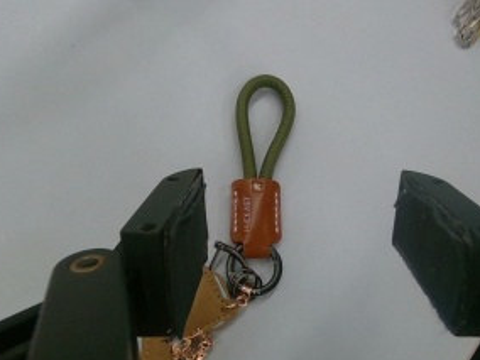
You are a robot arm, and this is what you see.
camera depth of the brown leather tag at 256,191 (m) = 0.186
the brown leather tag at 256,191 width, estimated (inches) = 0.9
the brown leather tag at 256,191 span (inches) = 1.6
